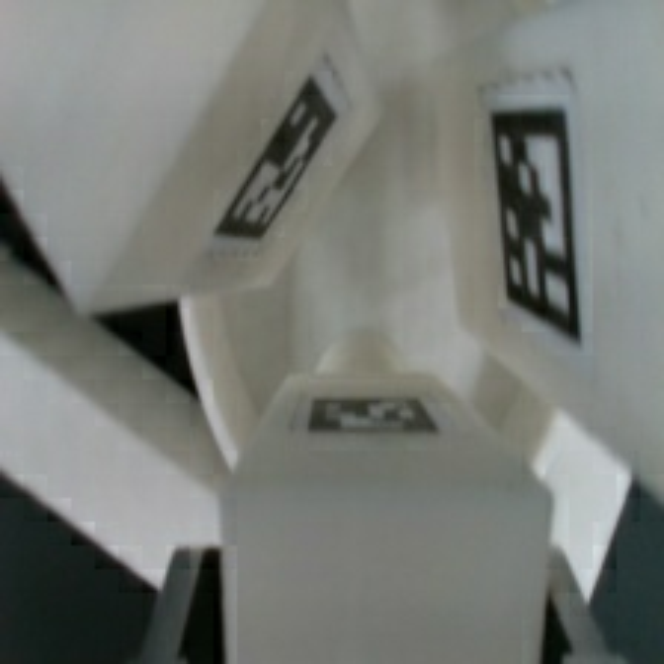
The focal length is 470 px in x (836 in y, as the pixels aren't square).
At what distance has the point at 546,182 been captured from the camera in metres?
0.078

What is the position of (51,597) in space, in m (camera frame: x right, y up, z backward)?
(-0.092, -0.049, -0.152)

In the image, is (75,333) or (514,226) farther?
(75,333)

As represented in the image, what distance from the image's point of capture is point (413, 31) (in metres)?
0.129

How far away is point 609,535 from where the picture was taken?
0.122m

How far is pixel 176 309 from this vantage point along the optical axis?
0.143m

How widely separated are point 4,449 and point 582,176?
132 millimetres

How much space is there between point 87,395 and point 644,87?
123mm

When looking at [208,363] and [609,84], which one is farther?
[208,363]

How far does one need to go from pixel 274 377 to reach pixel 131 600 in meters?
0.065

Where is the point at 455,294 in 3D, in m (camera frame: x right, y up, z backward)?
(0.034, 0.005, -0.134)

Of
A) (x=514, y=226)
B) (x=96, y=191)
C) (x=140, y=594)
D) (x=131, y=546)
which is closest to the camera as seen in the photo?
(x=96, y=191)

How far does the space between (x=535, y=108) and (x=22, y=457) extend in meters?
0.125

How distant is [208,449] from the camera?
13.2 centimetres

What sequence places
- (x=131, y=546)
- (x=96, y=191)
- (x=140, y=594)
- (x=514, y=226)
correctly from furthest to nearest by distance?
(x=140, y=594)
(x=131, y=546)
(x=514, y=226)
(x=96, y=191)

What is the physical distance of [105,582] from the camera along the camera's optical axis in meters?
0.152

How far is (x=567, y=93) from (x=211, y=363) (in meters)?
0.089

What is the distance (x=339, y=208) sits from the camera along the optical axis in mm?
134

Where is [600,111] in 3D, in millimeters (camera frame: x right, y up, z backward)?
(36, 16, -63)

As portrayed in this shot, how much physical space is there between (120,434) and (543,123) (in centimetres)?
10.5

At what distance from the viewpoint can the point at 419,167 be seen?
0.436ft

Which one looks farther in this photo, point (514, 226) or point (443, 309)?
point (443, 309)

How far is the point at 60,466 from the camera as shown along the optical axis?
0.392 ft
